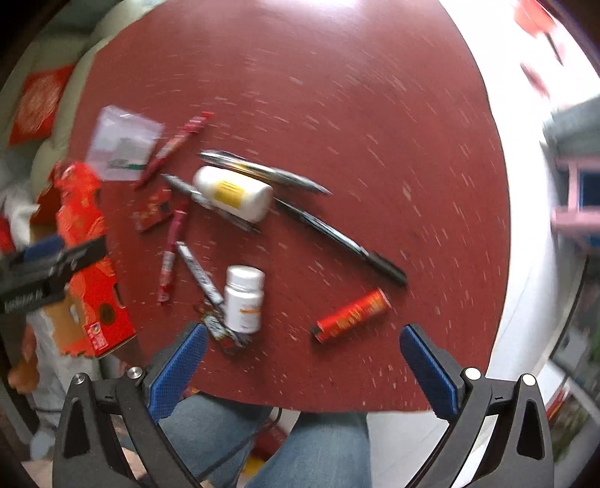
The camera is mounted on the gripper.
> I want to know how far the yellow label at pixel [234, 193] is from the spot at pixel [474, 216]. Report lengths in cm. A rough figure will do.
22cm
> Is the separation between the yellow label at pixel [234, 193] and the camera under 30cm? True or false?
true
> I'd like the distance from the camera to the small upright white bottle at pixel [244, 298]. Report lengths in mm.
208mm
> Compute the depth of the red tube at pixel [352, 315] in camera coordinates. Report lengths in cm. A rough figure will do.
21cm
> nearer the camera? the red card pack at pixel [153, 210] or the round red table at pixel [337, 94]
the round red table
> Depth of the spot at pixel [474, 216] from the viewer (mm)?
174mm
